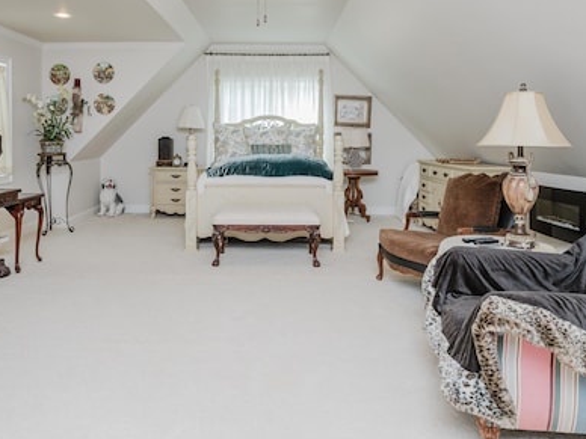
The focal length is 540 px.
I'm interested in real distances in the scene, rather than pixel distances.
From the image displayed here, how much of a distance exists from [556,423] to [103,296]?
111 inches

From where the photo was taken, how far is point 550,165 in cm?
431

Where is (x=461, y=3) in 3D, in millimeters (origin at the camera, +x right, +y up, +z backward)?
(1076, 1387, -3448)

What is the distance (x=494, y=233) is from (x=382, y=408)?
1.81 metres

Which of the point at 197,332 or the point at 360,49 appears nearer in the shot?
the point at 197,332

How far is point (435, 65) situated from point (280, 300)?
8.17 feet

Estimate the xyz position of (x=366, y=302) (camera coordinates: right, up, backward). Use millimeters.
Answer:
(479, -545, -3616)

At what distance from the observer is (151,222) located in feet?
22.2

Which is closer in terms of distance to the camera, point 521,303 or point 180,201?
point 521,303

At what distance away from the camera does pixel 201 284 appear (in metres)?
3.98

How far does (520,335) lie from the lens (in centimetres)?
172

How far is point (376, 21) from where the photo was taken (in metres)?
4.98

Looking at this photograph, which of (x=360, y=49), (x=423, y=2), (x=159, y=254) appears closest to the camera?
(x=423, y=2)

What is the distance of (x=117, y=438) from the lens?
193 cm

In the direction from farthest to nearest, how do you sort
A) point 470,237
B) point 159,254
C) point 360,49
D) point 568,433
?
point 360,49 → point 159,254 → point 470,237 → point 568,433

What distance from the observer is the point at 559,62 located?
306 centimetres

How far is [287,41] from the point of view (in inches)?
287

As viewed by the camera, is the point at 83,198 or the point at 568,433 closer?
the point at 568,433

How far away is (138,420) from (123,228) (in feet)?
14.7

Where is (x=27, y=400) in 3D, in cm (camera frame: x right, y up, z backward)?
(-108, -73, -218)

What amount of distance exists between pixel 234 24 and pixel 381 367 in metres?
4.91

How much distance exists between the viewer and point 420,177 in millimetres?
6734

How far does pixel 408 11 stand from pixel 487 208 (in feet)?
5.47
